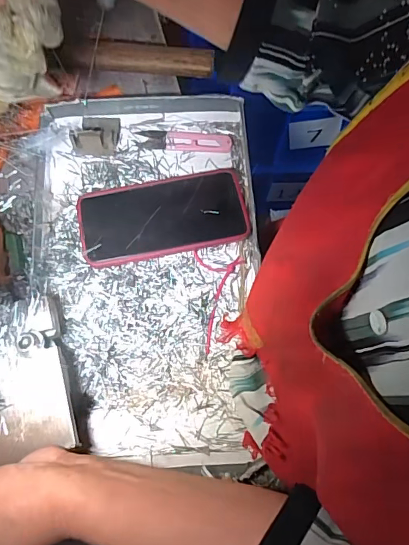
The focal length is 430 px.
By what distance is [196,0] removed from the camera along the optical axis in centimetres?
27.7

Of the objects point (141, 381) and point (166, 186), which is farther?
point (166, 186)

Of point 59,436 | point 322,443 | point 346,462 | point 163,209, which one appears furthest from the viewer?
point 163,209

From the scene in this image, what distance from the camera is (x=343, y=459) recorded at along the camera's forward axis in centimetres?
22.9

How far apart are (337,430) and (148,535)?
124 mm

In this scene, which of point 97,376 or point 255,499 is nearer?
point 255,499

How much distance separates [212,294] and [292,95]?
191 mm

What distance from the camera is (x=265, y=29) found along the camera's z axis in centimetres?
30.2

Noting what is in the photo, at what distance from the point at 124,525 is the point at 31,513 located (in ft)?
0.175

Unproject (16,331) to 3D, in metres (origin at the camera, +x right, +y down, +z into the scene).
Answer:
(-0.144, 0.045, 0.330)

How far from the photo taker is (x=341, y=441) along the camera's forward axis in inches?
9.08

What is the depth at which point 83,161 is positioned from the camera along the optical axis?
1.488ft

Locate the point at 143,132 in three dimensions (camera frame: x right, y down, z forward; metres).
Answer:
(-0.065, -0.151, 0.464)

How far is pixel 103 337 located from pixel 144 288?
0.059m

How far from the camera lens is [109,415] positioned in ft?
1.236

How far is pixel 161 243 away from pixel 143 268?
0.098ft

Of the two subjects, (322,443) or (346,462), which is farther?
(322,443)

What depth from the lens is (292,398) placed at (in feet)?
0.988

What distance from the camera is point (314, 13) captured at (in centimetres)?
30.0

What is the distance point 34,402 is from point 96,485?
89 millimetres

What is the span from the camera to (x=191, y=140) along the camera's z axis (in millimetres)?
464

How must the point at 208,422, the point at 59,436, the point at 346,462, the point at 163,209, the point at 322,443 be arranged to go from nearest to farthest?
the point at 346,462 < the point at 322,443 < the point at 59,436 < the point at 208,422 < the point at 163,209

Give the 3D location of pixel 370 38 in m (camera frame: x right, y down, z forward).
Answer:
(0.108, -0.152, 0.282)
